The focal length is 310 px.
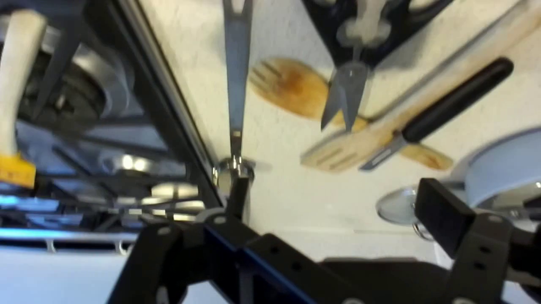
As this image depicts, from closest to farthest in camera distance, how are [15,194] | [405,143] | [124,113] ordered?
[124,113] < [405,143] < [15,194]

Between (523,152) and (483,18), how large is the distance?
19.5cm

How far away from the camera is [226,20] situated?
23.8 centimetres

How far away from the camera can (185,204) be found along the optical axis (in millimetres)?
494

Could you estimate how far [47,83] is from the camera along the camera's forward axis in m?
0.259

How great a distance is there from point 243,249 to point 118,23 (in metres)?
0.198

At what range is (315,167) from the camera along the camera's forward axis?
0.435m

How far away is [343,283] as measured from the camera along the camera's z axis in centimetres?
7.5

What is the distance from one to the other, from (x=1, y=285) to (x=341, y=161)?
775mm

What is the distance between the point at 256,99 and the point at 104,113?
0.511 ft

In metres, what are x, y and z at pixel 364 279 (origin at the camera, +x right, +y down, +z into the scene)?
(0.026, 0.036, 0.087)

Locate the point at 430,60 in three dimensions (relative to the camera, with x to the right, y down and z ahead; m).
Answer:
(0.135, -0.079, 0.264)

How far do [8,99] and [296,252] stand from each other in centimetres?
28.2

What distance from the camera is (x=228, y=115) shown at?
342mm

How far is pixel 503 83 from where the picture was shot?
280 mm

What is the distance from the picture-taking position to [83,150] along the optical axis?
37.4 centimetres

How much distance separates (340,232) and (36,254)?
26.52 inches

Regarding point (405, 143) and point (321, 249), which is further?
point (321, 249)

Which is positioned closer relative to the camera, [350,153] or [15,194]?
[350,153]

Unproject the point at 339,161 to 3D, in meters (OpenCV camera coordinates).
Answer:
(0.089, 0.012, 0.414)

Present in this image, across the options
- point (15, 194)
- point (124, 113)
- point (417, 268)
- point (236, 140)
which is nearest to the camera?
point (417, 268)

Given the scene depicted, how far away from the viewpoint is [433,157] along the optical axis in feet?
1.294

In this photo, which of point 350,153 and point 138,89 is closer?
point 138,89
